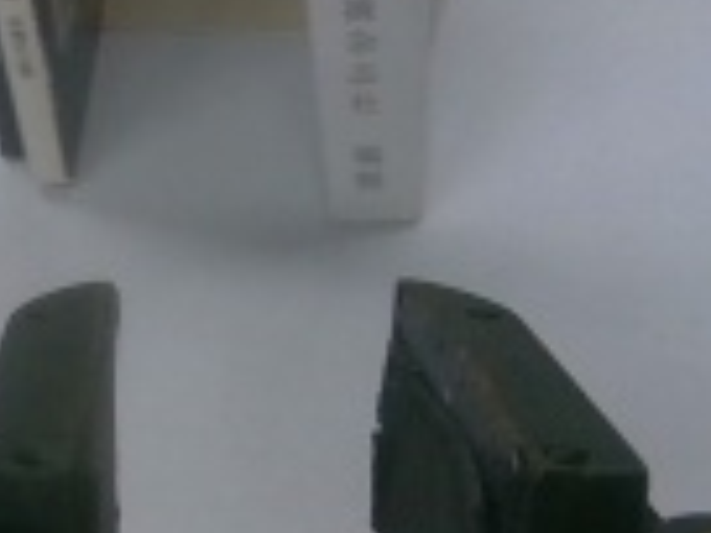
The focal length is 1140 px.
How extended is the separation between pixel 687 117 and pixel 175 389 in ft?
0.36

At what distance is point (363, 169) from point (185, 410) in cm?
5.2

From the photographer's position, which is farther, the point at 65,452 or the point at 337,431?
the point at 337,431

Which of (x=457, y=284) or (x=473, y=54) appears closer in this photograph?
(x=457, y=284)

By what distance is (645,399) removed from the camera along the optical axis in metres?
0.19

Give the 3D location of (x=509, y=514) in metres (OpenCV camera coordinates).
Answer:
(0.010, 0.016, 0.076)

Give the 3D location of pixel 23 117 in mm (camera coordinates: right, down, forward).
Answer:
(-63, -28, 210)

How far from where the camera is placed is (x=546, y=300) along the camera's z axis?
0.20 metres

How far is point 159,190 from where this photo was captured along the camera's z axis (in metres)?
0.22

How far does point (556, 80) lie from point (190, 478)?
109 mm

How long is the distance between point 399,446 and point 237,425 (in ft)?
0.32

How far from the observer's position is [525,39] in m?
0.24

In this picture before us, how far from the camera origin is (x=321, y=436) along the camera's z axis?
0.19 meters

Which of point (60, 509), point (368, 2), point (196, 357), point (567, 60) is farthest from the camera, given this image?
point (567, 60)

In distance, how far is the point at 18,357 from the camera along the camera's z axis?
0.09m

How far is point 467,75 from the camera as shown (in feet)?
0.78

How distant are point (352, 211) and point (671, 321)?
0.06 m

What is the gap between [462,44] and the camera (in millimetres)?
244

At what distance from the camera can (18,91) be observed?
205 millimetres

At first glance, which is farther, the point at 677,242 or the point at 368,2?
the point at 677,242

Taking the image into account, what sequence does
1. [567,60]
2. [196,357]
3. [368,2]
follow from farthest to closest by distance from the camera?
[567,60], [196,357], [368,2]

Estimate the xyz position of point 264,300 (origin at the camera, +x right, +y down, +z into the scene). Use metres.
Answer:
(-0.017, 0.006, 0.206)

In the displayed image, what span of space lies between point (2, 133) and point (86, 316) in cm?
14.1
